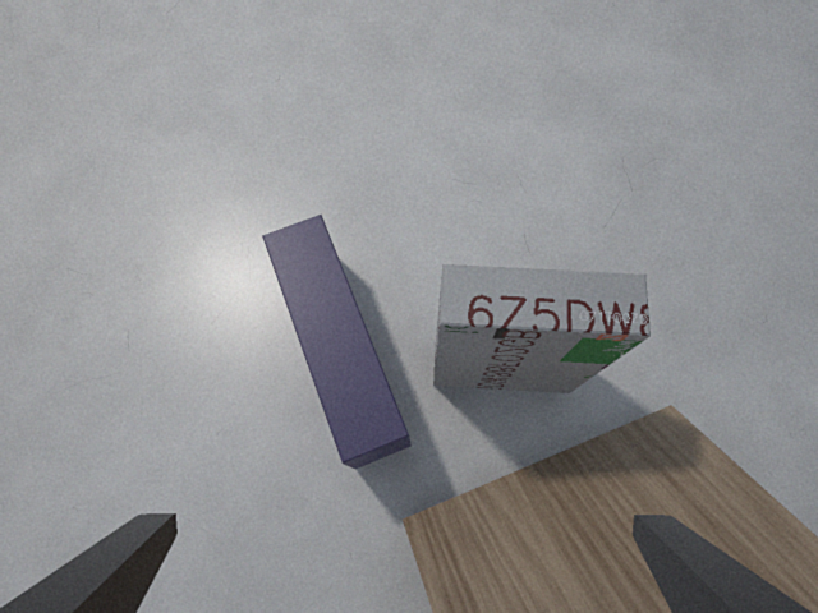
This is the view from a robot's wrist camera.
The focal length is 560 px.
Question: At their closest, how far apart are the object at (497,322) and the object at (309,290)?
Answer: 2.5 centimeters

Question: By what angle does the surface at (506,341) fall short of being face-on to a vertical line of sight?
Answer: 90 deg

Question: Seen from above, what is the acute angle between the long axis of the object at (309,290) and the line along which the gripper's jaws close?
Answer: 68 deg

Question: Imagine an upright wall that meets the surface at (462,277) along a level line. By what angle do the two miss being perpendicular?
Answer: 0 deg

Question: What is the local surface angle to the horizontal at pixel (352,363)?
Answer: 0 deg

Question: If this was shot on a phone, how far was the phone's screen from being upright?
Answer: 71 deg

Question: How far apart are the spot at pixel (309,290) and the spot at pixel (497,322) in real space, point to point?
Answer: 11.5 centimeters

